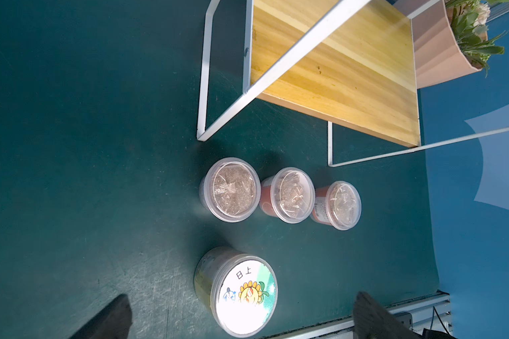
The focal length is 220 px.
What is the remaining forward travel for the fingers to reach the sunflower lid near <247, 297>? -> 10.1 cm
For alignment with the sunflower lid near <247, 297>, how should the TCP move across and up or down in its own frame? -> right 0.6 cm, down 14.7 cm
